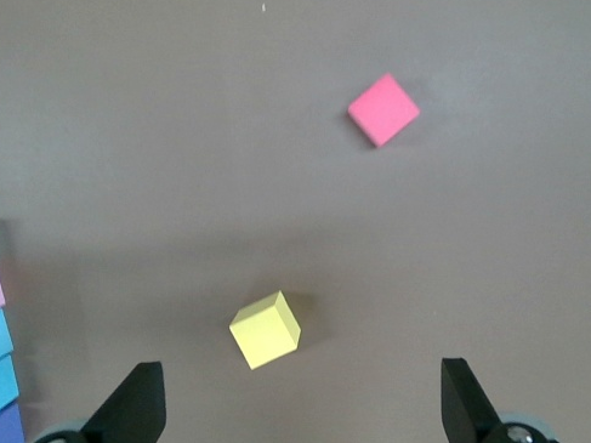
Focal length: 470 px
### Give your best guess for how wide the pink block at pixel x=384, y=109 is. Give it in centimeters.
6.5 cm

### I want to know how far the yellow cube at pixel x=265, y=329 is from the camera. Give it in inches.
22.1 in

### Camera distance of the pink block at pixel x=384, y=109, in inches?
21.1 in

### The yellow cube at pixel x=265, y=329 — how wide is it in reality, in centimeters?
7.4 cm

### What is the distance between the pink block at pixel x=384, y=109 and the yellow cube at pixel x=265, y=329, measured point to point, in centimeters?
29.4 cm

